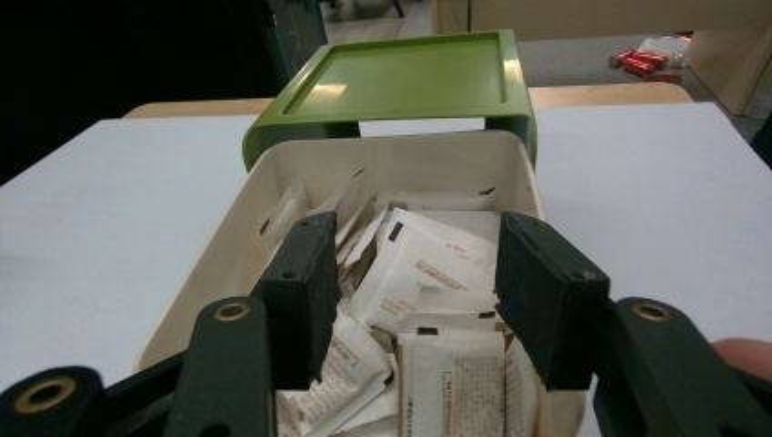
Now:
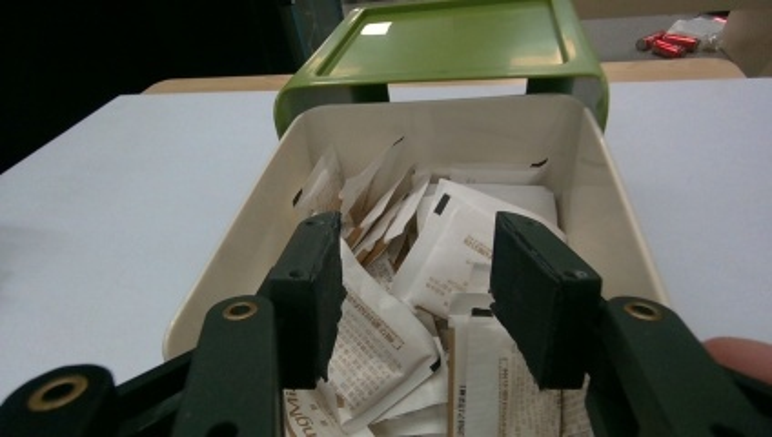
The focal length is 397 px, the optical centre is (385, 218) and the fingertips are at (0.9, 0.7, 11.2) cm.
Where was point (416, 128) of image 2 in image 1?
[375, 161]
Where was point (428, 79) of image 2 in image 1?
[384, 118]
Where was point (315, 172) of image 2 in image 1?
[283, 201]
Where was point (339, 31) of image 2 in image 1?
[308, 67]
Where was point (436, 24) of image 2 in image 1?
[397, 62]
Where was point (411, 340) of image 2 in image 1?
[366, 358]
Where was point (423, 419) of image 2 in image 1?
[378, 430]
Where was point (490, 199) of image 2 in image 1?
[440, 225]
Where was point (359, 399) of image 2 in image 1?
[318, 413]
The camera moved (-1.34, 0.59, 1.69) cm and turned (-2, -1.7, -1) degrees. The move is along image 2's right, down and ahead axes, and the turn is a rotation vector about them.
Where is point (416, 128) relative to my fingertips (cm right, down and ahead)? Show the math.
Match in image 1: (375, 161)
Lens distortion: small
Without the rotation = (375, 161) rotated by (2, 1.7, 1) degrees = (388, 147)
Disparity in x = 388 - 416 = -28 px
Pixels from centre = 388 - 385 = 3 px
Depth = (focal length · move right - pixels from centre · move ahead) / disparity = (397 · (-1.34) - 3 · 1.69) / (-28) = (-531.98 - 5.07) / (-28) = -537.05 / (-28) = 19.2 cm
Right of the camera = (x - centre x) · depth / focal length = (416 - 385) · 19.2 / 397 = 1.5 cm
Down from the camera = (y - centre y) · depth / focal length = (128 - 218) · 19.2 / 397 = -4.4 cm
From the fingertips = (right, down, depth) - fingertips = (1.5, -4.4, 19.2) - (0.9, 0.7, 11.2) = (0.6, -5.1, 8.0) cm
Between the fingers? no
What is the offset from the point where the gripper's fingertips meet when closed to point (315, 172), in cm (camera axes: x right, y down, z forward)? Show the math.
Match in image 1: (283, 201)
Lens distortion: small
Without the rotation = (283, 201) rotated by (2, 1.7, 1) degrees = (296, 186)
Disparity in x = 296 - 315 = -19 px
Pixels from centre = 296 - 385 = -89 px
Depth = (focal length · move right - pixels from centre · move ahead) / disparity = (397 · (-1.34) - (-89) · 1.69) / (-19) = (-531.98 - (-150.41)) / (-19) = -381.57 / (-19) = 20.1 cm
Right of the camera = (x - centre x) · depth / focal length = (315 - 385) · 20.1 / 397 = -3.5 cm
Down from the camera = (y - centre y) · depth / focal length = (172 - 218) · 20.1 / 397 = -2.3 cm
From the fingertips = (right, down, depth) - fingertips = (-3.5, -2.3, 20.1) - (0.9, 0.7, 11.2) = (-4.4, -3.0, 8.9) cm
Between the fingers? no
